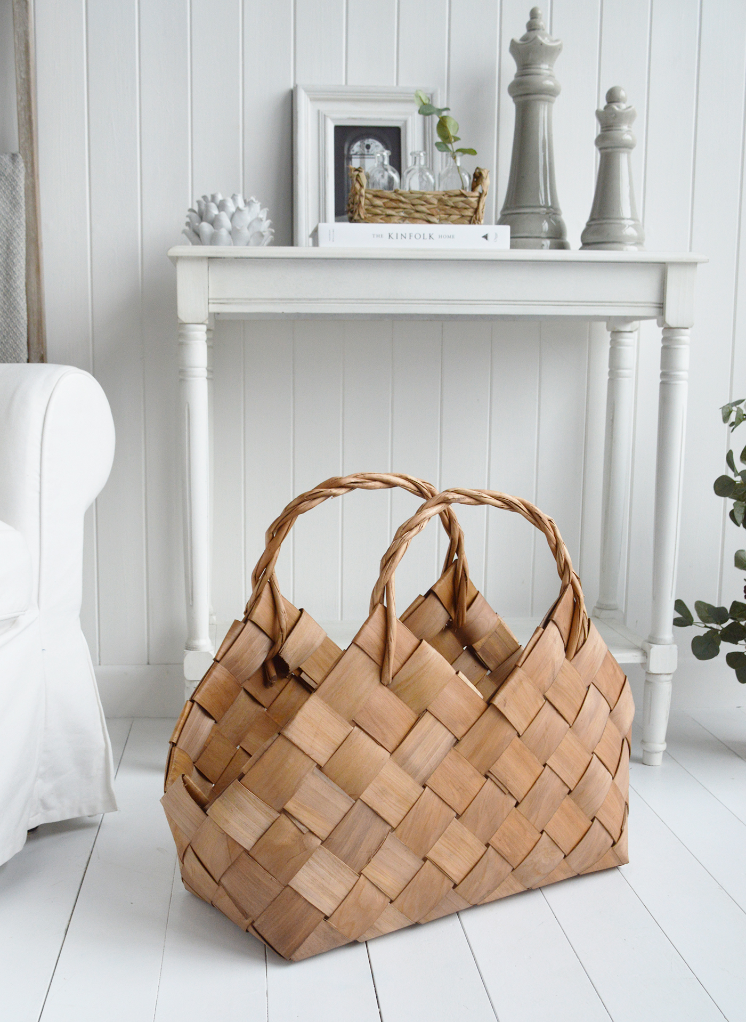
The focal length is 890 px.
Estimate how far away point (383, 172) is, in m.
1.319
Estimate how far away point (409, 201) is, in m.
1.270
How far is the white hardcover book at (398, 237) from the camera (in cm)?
124.4
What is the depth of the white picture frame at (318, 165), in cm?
146.2
